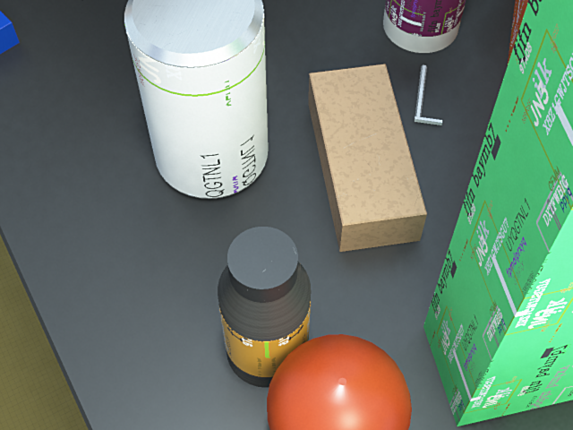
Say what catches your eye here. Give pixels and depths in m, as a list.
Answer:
- bottle [262, 303]: 0.383 m
- can [202, 90]: 0.423 m

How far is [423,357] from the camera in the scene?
18.15 inches

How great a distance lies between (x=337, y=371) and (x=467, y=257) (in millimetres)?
75

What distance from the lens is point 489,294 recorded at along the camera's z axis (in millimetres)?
353

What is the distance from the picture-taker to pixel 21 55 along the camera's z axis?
1.855 ft

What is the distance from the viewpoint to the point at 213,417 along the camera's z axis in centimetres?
44.5

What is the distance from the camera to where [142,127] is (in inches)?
21.11

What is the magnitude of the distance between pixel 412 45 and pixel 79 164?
0.218 meters

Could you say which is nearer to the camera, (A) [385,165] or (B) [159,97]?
(B) [159,97]

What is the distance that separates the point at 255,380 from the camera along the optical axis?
17.55 inches

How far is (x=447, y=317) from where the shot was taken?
42.0 cm

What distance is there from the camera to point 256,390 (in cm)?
45.2

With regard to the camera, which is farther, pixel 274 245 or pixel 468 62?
pixel 468 62

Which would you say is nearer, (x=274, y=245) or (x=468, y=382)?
(x=274, y=245)

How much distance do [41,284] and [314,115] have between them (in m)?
0.181

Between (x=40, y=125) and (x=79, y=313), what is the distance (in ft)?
0.423

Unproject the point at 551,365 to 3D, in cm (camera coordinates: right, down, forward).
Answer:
(11.6, 6.6, 39.2)

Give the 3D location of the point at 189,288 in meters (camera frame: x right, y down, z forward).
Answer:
(-0.052, 0.039, 0.482)
